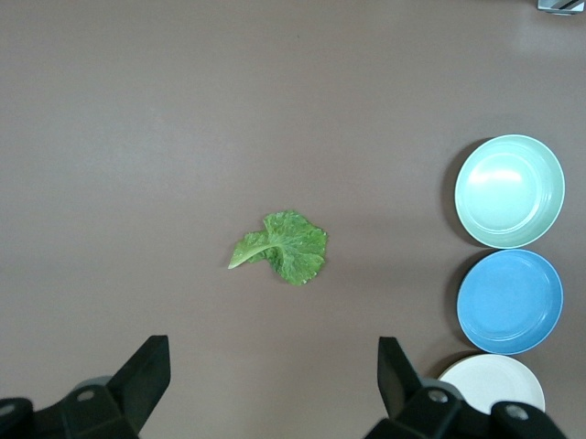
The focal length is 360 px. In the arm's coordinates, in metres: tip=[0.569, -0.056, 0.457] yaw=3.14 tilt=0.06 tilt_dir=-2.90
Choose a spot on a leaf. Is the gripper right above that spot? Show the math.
Leaf: at (291, 242)
Where the gripper would land: (276, 240)
Error right in the image ≈ 0.026 m
Error up in the image ≈ -0.004 m
Image right, in the arm's axes = (cos(yaw), sin(yaw)) = (cos(3.14), sin(3.14)) = (-1.000, 0.002)
Image up, in the arm's axes = (-sin(yaw), cos(yaw)) = (-0.002, -1.000)
Move = error right * image right + error up * image up = 0.026 * (-1.000, 0.002) + (-0.004) * (-0.002, -1.000) = (-0.026, 0.004) m
Goal = tip + move = (0.569, -0.056) + (-0.026, 0.004) = (0.543, -0.052) m
Length of the move = sqrt((-0.026)^2 + 0.004^2) = 0.026 m
Lined up (within 0.02 m)? 0.026 >= 0.02, so no
